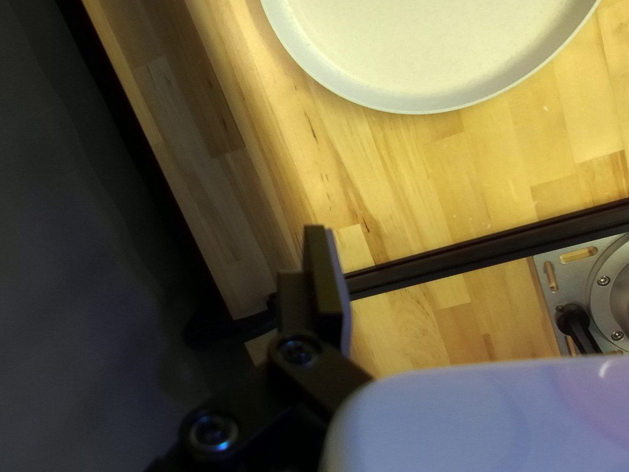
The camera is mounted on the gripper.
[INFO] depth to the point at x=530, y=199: 480 millimetres.
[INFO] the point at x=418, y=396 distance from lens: 76 millimetres.
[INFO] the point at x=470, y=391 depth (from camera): 77 millimetres.
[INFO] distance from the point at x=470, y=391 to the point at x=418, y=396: 7 millimetres.
